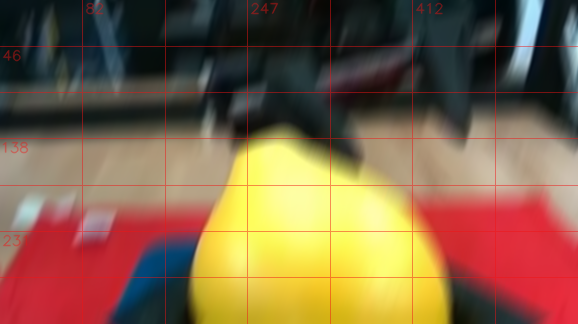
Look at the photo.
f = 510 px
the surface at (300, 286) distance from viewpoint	3.0 inches
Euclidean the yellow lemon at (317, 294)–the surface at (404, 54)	10.7 inches
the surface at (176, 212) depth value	17.9 inches
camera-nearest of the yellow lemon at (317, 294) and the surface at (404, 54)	the yellow lemon at (317, 294)
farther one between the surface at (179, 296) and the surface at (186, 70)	the surface at (186, 70)
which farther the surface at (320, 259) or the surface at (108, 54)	the surface at (108, 54)
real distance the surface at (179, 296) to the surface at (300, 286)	0.9 inches
